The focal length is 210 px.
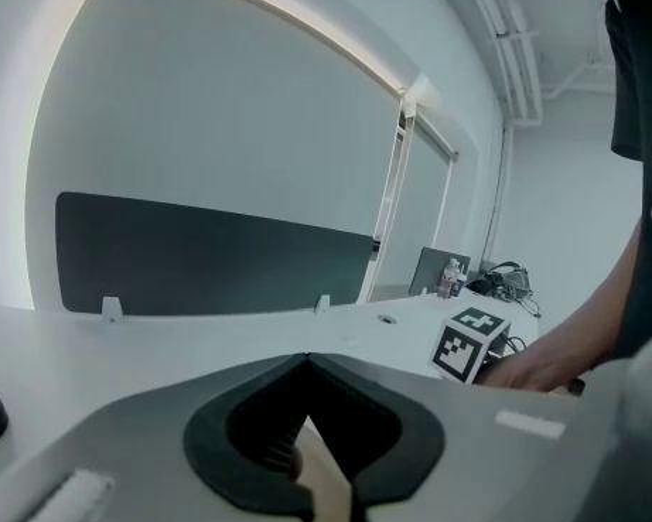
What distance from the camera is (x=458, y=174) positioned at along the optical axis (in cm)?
144.7

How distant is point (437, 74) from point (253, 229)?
119.2cm

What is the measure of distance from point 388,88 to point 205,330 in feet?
3.902

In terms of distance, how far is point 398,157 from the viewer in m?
1.079

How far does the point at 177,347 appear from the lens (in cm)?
33.2

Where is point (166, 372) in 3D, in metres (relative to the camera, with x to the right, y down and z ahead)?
(-0.254, 0.184, 0.269)

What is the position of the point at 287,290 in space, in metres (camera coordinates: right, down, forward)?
(-0.101, 0.079, 0.555)

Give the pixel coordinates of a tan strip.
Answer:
(323,501)

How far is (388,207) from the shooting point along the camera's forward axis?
112.8cm

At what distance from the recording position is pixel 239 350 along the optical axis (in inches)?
15.20

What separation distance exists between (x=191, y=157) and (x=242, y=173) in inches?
5.89

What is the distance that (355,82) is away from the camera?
712 millimetres

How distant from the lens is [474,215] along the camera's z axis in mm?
1510

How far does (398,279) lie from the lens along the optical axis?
132.6 cm

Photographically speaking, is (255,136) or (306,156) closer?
(255,136)

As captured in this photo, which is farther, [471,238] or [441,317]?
[471,238]

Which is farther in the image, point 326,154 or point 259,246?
point 326,154

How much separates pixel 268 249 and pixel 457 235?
4.899ft
